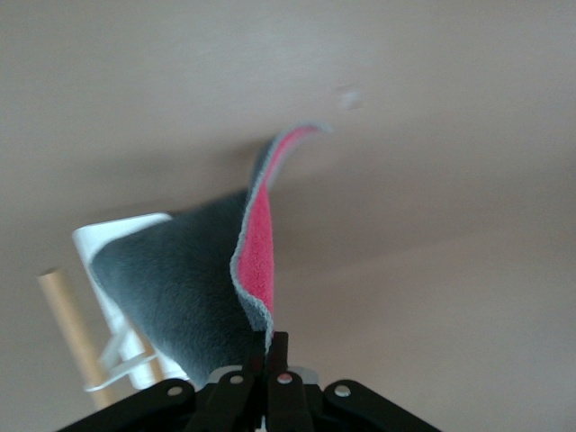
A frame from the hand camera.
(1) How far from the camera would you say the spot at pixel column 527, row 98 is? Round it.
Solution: The camera is 17 inches from the spot at pixel column 527, row 98.
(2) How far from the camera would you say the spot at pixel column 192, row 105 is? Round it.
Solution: The camera is 15 inches from the spot at pixel column 192, row 105.
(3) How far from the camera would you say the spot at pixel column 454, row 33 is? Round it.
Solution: The camera is 15 inches from the spot at pixel column 454, row 33.
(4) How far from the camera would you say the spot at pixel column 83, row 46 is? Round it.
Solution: The camera is 14 inches from the spot at pixel column 83, row 46.
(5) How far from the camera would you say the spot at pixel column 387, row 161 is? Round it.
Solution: The camera is 17 inches from the spot at pixel column 387, row 161.
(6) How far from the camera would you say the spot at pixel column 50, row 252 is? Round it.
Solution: The camera is 16 inches from the spot at pixel column 50, row 252.
